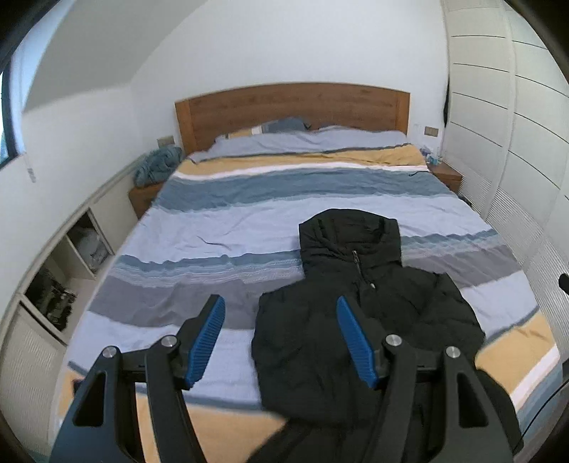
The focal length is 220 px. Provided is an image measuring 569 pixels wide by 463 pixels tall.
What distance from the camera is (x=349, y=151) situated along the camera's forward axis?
1282 millimetres

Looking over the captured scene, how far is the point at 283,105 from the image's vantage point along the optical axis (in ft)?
4.657

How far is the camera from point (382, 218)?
0.609 meters

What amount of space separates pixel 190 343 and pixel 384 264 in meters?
0.566

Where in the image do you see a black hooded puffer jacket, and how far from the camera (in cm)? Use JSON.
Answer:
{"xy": [314, 332], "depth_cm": 36.9}

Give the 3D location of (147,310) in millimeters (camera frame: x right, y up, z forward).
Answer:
(-383, -201, 515)

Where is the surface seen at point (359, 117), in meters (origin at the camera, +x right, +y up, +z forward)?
(0.612, 0.956, 1.450)

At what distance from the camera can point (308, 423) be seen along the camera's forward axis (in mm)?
275

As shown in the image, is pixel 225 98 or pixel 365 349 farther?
pixel 225 98

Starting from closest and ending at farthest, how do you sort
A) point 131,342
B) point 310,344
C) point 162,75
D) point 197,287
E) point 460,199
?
point 310,344
point 131,342
point 197,287
point 460,199
point 162,75

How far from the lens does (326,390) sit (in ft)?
0.966

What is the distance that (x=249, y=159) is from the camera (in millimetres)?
1299

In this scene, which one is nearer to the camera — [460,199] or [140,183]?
[460,199]

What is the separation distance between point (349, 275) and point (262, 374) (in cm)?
31.6

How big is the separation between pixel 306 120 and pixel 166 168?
112.4 centimetres

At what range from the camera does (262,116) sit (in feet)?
4.825

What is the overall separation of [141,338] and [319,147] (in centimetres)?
137.5

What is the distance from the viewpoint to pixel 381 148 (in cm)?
127.3
